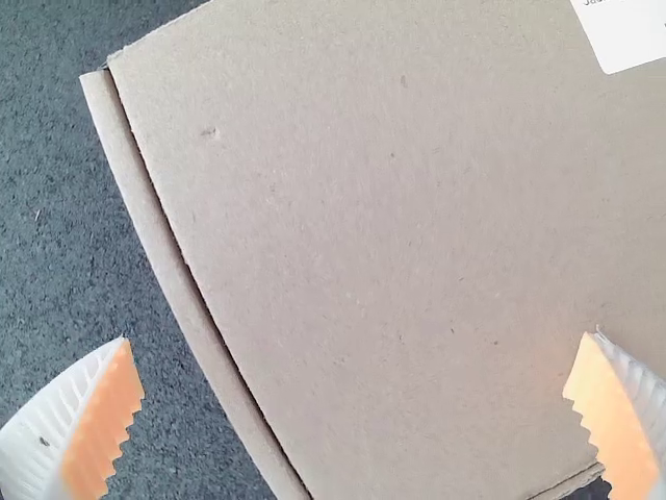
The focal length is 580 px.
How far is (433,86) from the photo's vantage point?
10.8 centimetres

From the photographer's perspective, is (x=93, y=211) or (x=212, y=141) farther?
(x=93, y=211)

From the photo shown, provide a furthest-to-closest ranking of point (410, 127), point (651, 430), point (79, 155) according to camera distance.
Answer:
point (79, 155) → point (410, 127) → point (651, 430)

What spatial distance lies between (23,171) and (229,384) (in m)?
0.145

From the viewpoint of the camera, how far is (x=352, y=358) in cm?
11.5

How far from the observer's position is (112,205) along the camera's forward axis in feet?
0.623

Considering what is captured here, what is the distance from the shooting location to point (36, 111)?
187 mm

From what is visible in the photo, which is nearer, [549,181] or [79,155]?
[549,181]

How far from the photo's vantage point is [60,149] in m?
0.188

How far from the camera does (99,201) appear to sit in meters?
0.190

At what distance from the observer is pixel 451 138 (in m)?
0.110

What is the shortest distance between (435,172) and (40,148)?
0.531 ft

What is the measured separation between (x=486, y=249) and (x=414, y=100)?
33 mm

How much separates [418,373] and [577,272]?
0.041 metres

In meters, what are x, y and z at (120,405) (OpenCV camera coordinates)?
(-0.053, 0.032, 0.113)

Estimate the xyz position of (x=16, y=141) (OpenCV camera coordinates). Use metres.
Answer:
(-0.139, -0.048, 0.188)

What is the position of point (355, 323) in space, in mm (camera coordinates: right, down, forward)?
(-1, 13, 114)

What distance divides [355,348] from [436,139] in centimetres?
4.5

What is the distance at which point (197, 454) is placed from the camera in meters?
0.198

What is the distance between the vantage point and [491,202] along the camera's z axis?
11.4 centimetres

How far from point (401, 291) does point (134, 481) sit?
0.155 metres

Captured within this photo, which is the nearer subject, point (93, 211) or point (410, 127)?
point (410, 127)

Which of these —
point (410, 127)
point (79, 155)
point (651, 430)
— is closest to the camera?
point (651, 430)
